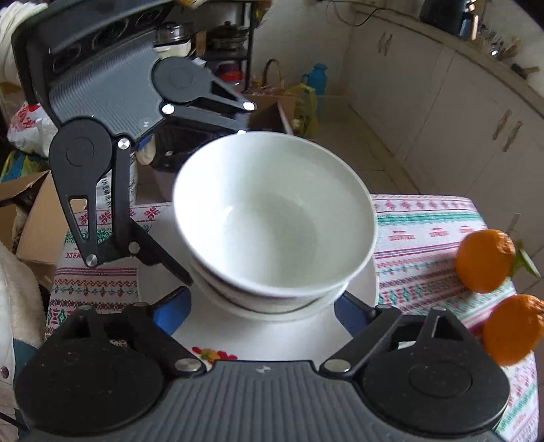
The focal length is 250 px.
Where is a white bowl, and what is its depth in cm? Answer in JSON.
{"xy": [271, 210], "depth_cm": 13.8}
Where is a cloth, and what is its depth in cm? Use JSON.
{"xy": [422, 231], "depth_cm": 28.0}
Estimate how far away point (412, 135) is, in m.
0.982
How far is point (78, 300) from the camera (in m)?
0.190
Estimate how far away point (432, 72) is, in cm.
73.7
